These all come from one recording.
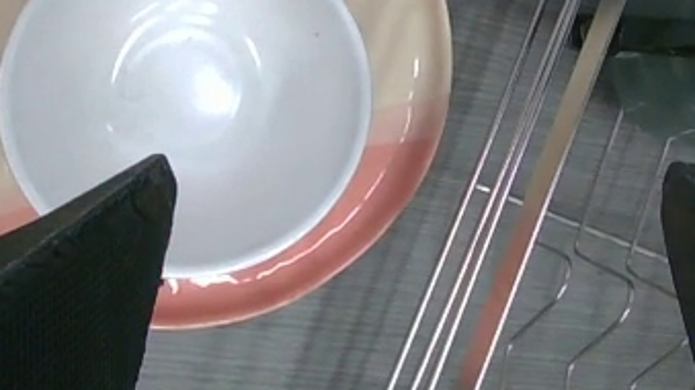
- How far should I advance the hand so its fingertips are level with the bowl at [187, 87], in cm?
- 11.7 centimeters
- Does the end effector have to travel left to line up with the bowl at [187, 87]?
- yep
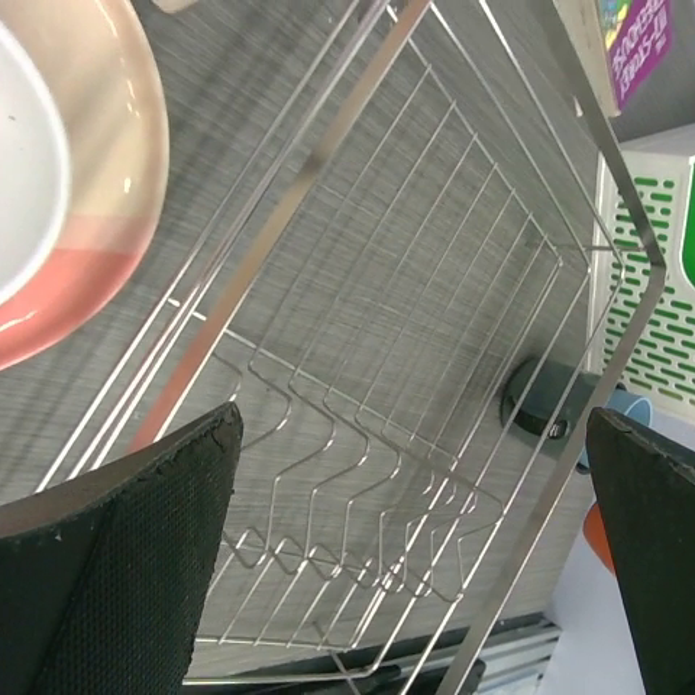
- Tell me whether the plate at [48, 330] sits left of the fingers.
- yep
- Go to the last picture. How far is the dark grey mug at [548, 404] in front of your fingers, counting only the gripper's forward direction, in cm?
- 18.9 centimeters
